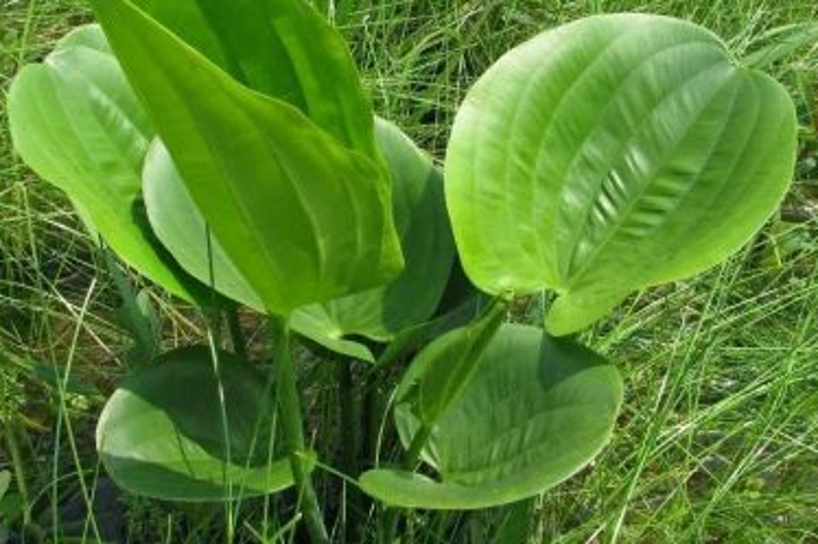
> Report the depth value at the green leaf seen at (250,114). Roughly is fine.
Close to 1.0m.
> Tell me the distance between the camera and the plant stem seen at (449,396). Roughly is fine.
That's 1.2m.
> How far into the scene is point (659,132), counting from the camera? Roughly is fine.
The camera is 1.3m from point (659,132).
